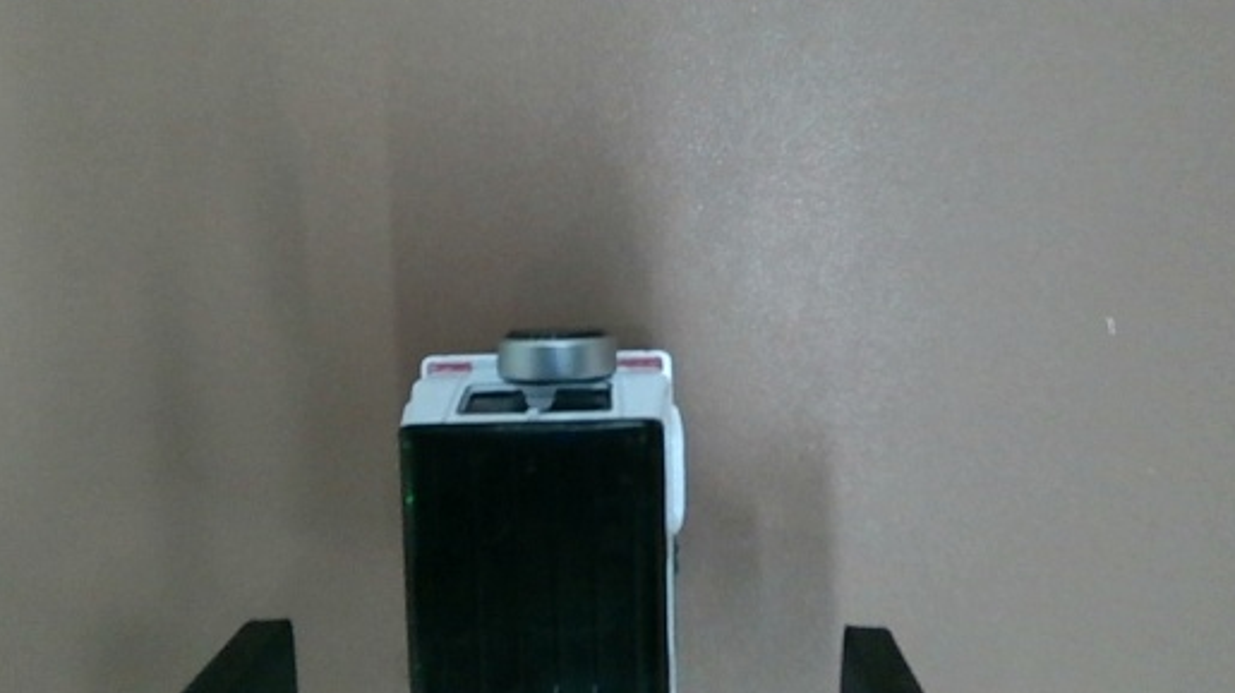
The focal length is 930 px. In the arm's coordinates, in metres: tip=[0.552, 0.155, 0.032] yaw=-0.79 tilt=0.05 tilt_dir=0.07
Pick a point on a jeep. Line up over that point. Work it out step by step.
Jeep: pixel (538, 624)
Spot straight below the gripper: (577, 650)
Error right in the picture: about -0.006 m
Error up in the picture: about 0.013 m
Picture right, in the arm's axes = (cos(yaw), sin(yaw)) = (cos(-0.79), sin(-0.79)) = (0.704, -0.710)
Picture up, in the arm's axes = (-sin(yaw), cos(yaw)) = (0.710, 0.704)
Move = error right * picture right + error up * picture up = -0.006 * (0.704, -0.710) + 0.013 * (0.710, 0.704) = (0.005, 0.013) m
Goal = tip + move = (0.552, 0.155) + (0.005, 0.013) = (0.557, 0.168) m
Length of the move = sqrt(0.005^2 + 0.013^2) = 0.014 m
Lined up to begin with (within 0.02 m)? 0.014 < 0.02, so yes
